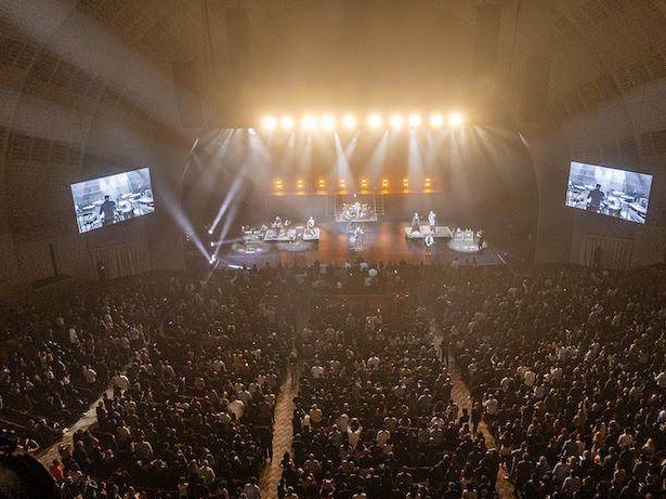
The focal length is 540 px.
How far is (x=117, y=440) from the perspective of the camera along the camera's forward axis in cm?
1139

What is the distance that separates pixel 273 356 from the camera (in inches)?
575

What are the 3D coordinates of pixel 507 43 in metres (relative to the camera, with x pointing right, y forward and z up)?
(6.86, 20.91, 8.09)

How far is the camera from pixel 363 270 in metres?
21.2

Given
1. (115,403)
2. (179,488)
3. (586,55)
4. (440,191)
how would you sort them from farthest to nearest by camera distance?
(440,191) > (586,55) > (115,403) > (179,488)

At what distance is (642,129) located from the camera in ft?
65.3

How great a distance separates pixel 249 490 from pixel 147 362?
6132 mm

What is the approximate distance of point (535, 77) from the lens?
19374mm

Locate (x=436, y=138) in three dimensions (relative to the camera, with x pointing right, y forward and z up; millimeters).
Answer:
(6040, 30993, 6472)

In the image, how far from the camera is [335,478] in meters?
9.81

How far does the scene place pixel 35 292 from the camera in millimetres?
20229

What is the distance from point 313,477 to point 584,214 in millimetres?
18898

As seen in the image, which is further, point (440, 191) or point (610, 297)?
point (440, 191)

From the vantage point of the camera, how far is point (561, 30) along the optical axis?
1889 cm

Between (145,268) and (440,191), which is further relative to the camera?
(440,191)

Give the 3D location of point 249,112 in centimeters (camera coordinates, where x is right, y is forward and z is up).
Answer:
(-345, 2241, 572)

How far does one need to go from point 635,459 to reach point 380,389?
5.22 metres

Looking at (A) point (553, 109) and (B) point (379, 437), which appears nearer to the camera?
(B) point (379, 437)

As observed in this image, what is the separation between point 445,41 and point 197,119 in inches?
429

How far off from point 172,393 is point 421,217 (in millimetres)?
22112

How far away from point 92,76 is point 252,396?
45.7 feet

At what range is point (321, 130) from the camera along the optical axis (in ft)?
102

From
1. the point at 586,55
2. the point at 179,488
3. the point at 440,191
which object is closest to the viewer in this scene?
the point at 179,488
